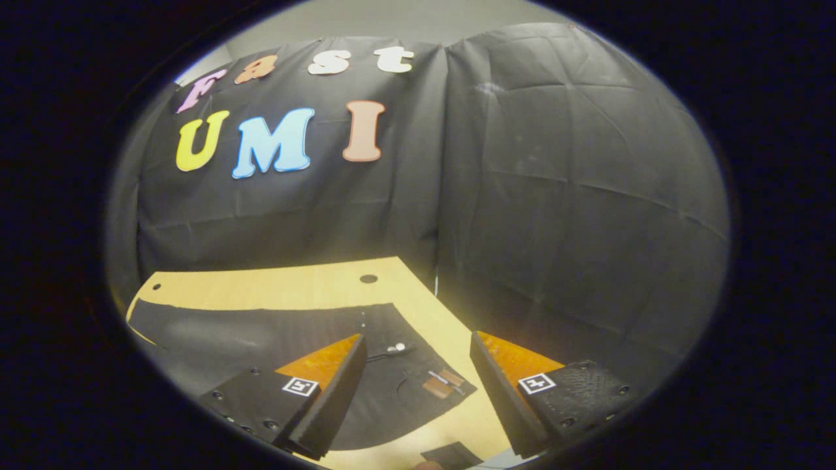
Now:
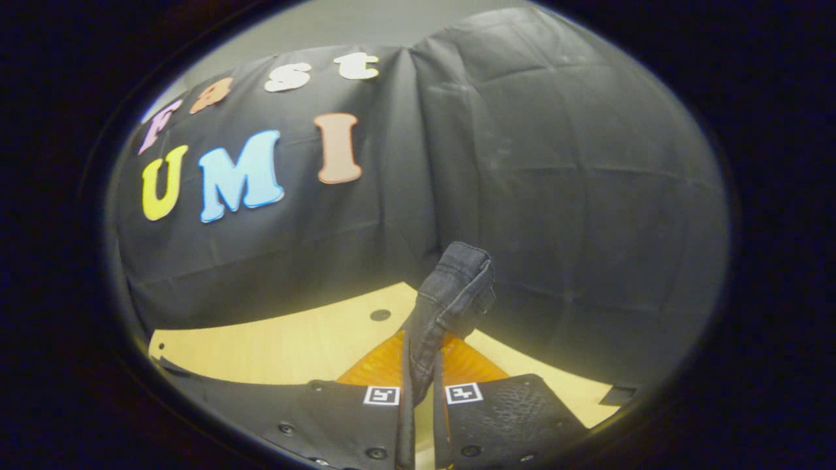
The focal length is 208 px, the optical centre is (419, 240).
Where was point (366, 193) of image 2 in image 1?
[381, 174]
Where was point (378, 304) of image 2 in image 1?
[369, 270]
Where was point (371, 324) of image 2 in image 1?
[359, 285]
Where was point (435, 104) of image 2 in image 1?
[458, 104]
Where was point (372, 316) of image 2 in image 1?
[362, 278]
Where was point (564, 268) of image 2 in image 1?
[537, 270]
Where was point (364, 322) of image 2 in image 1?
[354, 283]
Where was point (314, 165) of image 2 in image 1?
[340, 143]
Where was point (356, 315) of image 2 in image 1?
[348, 276]
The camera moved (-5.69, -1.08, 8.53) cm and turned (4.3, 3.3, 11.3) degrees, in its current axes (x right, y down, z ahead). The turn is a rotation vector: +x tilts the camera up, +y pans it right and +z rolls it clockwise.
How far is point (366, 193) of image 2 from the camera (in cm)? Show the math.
In image 1: (381, 174)
Lens distortion: too large to triangulate
Depth by eye ≈ 70.7 cm
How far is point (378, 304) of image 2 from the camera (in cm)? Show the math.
In image 1: (369, 270)
Lens distortion: too large to triangulate
Depth by eye ≈ 56.0 cm
